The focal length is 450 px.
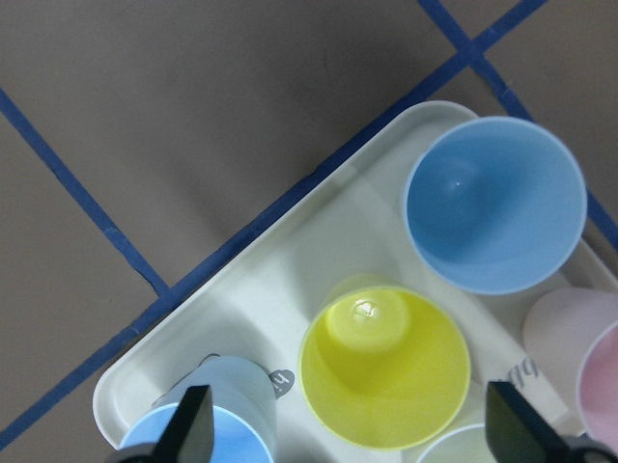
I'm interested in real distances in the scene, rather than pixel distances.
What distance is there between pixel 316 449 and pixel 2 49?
0.321 meters

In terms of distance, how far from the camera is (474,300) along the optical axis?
27.6 cm

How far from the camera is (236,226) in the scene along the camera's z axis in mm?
283

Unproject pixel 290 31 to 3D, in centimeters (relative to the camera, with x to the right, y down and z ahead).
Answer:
(-1.3, -12.2, 26.9)

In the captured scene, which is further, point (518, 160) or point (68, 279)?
point (68, 279)

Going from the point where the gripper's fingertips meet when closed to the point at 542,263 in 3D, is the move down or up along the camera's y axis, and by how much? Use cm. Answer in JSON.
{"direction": "up", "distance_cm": 4.4}

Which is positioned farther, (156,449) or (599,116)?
(599,116)

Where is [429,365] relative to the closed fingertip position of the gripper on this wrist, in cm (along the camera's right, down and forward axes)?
(4.9, 1.1, 7.3)

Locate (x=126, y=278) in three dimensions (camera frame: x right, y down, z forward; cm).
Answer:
(-12.0, 2.9, 28.9)

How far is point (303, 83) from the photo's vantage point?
27.2cm

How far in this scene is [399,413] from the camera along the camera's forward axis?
226mm

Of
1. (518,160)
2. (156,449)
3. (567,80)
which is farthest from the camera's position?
(567,80)

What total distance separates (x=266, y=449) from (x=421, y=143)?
187 millimetres

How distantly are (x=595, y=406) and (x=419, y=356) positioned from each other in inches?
3.40

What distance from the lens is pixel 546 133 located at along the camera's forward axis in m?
0.186

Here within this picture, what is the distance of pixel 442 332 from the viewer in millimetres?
220

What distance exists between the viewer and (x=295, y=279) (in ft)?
0.924

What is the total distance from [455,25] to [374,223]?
0.416 feet

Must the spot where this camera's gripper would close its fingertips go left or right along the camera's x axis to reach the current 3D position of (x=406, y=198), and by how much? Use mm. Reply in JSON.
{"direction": "right", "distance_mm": 28}

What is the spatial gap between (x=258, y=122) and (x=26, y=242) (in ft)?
0.556

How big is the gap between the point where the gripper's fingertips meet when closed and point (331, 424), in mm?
59

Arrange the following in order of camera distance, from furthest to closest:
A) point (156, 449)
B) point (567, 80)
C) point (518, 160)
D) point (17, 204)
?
point (17, 204), point (567, 80), point (518, 160), point (156, 449)

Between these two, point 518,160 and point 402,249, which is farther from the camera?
point 402,249

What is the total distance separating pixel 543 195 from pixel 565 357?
0.256 feet

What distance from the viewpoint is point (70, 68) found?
0.907 feet

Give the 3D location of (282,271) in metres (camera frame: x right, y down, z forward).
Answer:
(-0.018, 0.024, 0.281)

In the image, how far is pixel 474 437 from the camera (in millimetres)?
211
